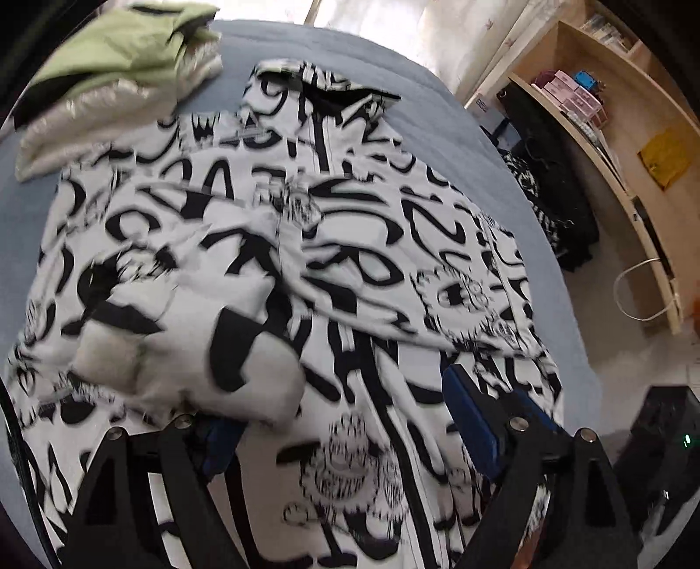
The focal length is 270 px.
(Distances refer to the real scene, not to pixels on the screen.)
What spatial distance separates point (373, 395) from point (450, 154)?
0.50 metres

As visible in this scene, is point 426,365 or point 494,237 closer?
point 426,365

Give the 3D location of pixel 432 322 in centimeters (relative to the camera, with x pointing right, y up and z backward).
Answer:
(8.4, -2.6, -26.2)

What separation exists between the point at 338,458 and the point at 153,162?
0.34 metres

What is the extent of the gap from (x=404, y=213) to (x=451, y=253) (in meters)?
0.08

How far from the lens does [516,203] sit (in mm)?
519

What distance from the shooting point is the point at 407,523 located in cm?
15.3

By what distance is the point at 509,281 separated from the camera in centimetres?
35.4

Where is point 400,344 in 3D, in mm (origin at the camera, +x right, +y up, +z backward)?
(50, -45, -252)

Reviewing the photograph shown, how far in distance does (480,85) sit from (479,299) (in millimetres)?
1251

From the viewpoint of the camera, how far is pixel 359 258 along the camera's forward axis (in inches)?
9.92

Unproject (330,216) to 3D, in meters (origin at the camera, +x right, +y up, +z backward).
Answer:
(-0.019, 0.084, -0.269)

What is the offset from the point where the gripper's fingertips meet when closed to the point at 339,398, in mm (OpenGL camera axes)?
(-7, -39, -57)

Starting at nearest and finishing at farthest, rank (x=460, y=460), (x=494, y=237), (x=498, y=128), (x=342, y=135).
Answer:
(x=460, y=460), (x=342, y=135), (x=494, y=237), (x=498, y=128)

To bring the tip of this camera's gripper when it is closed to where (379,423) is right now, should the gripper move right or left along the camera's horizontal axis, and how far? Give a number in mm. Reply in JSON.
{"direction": "right", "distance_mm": 26}

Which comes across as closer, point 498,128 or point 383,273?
point 383,273

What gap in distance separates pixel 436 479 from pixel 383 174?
14.63 inches

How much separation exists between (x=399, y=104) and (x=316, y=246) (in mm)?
486

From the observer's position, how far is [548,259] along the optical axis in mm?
483

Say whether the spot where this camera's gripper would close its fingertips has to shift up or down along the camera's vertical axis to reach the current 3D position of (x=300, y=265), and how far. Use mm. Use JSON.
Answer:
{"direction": "up", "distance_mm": 63}

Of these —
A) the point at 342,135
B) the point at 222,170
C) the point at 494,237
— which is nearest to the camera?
the point at 222,170

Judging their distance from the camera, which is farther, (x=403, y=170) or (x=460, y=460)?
(x=403, y=170)

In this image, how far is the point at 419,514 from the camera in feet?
0.52

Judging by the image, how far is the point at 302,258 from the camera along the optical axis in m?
0.24

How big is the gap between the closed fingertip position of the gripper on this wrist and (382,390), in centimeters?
10.2

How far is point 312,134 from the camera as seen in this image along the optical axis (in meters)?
0.33

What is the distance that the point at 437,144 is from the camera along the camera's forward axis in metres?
0.47
